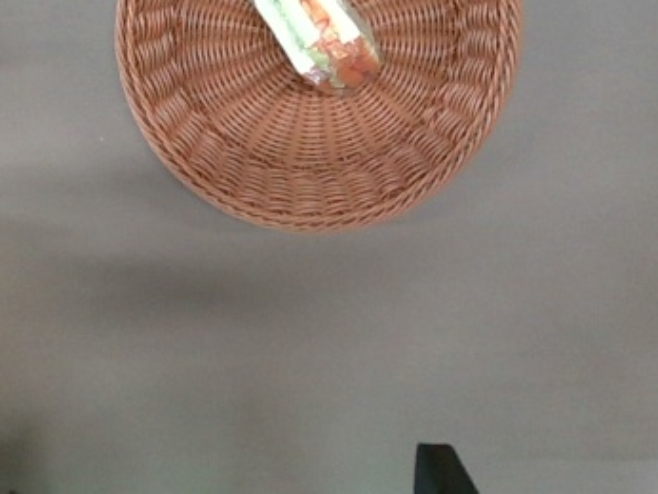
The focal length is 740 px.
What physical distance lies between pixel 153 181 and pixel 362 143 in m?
0.179

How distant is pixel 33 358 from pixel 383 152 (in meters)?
0.371

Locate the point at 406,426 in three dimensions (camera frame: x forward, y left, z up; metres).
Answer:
(0.712, -0.071, -0.169)

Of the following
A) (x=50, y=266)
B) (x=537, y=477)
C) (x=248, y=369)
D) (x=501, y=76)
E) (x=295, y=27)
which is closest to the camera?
(x=295, y=27)

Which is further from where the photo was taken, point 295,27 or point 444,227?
point 444,227

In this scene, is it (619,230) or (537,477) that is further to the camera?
(537,477)

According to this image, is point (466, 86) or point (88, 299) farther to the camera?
point (88, 299)

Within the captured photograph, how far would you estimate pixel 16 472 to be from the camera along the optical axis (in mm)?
706

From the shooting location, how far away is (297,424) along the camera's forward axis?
705mm

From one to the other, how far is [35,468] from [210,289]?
0.856 feet

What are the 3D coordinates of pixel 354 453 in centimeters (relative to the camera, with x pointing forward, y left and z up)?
(71.9, -2.3, -19.7)

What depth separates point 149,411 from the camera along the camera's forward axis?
692 millimetres

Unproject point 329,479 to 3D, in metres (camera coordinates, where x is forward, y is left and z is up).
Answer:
(0.727, 0.001, -0.226)

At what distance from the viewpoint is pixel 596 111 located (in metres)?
0.620

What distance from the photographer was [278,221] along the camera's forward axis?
575 mm

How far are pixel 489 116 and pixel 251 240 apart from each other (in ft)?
0.730

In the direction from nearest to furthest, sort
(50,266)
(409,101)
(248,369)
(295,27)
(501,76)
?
(295,27) → (501,76) → (409,101) → (50,266) → (248,369)

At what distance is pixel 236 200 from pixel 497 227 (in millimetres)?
229

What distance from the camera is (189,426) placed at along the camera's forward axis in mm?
700

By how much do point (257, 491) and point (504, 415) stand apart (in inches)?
9.77

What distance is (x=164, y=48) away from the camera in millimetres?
558

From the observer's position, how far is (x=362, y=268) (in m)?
0.655

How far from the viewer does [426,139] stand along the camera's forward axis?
23.24 inches
